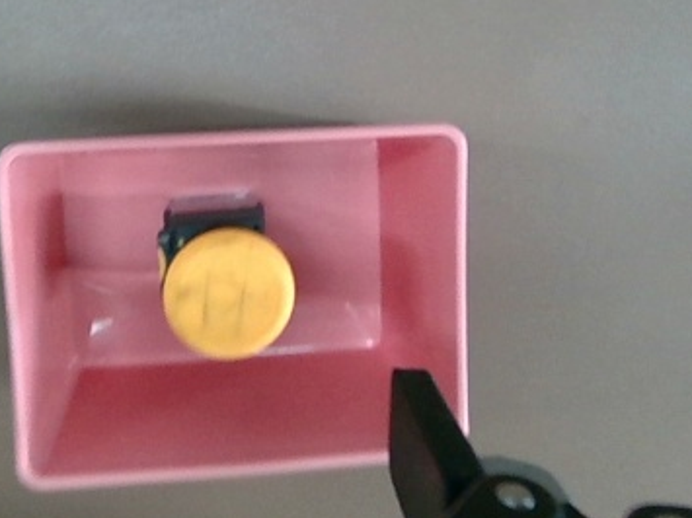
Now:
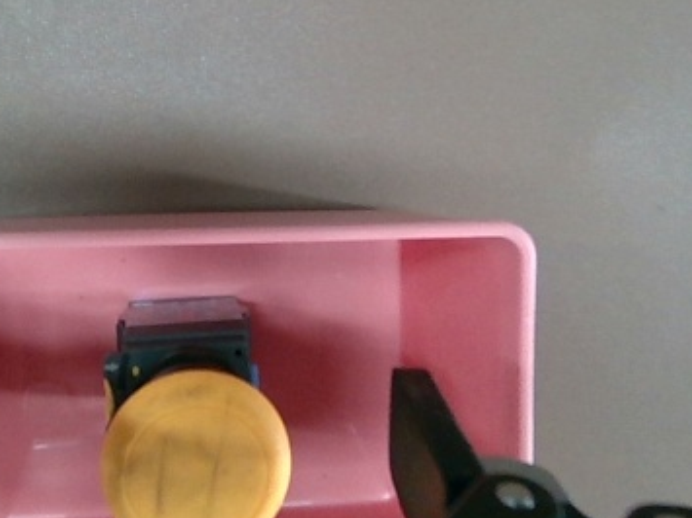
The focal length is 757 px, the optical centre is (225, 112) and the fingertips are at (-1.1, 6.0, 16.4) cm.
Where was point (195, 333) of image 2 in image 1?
[224, 214]
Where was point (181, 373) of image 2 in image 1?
[217, 231]
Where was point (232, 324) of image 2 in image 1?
[251, 209]
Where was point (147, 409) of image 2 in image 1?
[194, 255]
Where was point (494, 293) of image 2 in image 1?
[440, 178]
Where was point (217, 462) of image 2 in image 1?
[244, 288]
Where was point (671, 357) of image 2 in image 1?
[592, 235]
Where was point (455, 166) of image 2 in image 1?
[420, 89]
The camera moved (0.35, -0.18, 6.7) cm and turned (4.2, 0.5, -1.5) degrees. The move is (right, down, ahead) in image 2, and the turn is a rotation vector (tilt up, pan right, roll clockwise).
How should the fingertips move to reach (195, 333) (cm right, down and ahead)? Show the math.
Same point in image 1: (224, 214)
Lens distortion: small
Without the rotation = (224, 214) rotated by (-4.2, -0.5, 1.5) degrees = (214, 271)
Disparity in y = 271 - 333 = -62 px
Pixels from centre = 271 - 112 = 159 px
Depth = (focal length * move down - pixels from centre * move ahead) / disparity = (757 * (-0.18) - 159 * 6.7) / (-62) = (-136.26 - 1065.3) / (-62) = -1201.56 / (-62) = 19.4 cm
Right of the camera = (x - centre x) * depth / focal length = (195 - 225) * 19.4 / 757 = -0.8 cm
Down from the camera = (y - centre y) * depth / focal length = (333 - 112) * 19.4 / 757 = 5.7 cm
Offset = (right, down, depth) - fingertips = (-0.8, 5.7, 19.4) - (-1.1, 6.0, 16.4) = (0.3, -0.3, 3.0) cm
Between the fingers? no
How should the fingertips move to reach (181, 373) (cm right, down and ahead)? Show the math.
Same point in image 1: (217, 231)
Lens distortion: small
Without the rotation = (217, 231) rotated by (-4.2, -0.5, 1.5) degrees = (206, 288)
Disparity in y = 288 - 373 = -85 px
Pixels from centre = 288 - 112 = 176 px
Depth = (focal length * move down - pixels from centre * move ahead) / disparity = (757 * (-0.18) - 176 * 6.7) / (-85) = (-136.26 - 1179.2) / (-85) = -1315.46 / (-85) = 15.5 cm
Right of the camera = (x - centre x) * depth / focal length = (181 - 225) * 15.5 / 757 = -0.9 cm
Down from the camera = (y - centre y) * depth / focal length = (373 - 112) * 15.5 / 757 = 5.3 cm
Offset = (right, down, depth) - fingertips = (-0.9, 5.3, 15.5) - (-1.1, 6.0, 16.4) = (0.2, -0.7, -0.9) cm
Between the fingers? yes
